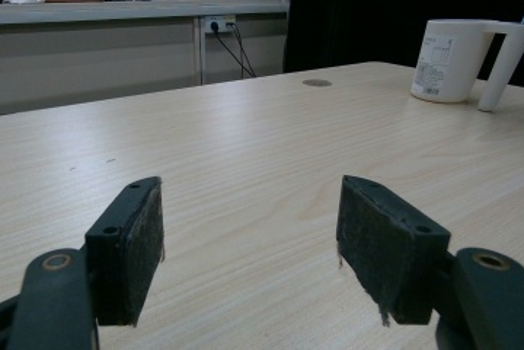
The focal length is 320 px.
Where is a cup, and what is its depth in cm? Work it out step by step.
Position in the image: (457, 40)
Edge pixels: (465, 99), (479, 20)
Span in the image = sqrt((479 - 465)^2 + (99 - 20)^2) = 80 px
True span ≈ 9.6 cm
Distance from the camera = focal length * true span / span in the image = 320 * 9.6 / 80 = 38.4 cm
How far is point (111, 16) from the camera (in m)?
1.34
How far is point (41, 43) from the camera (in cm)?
128.5
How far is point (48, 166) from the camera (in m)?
0.27
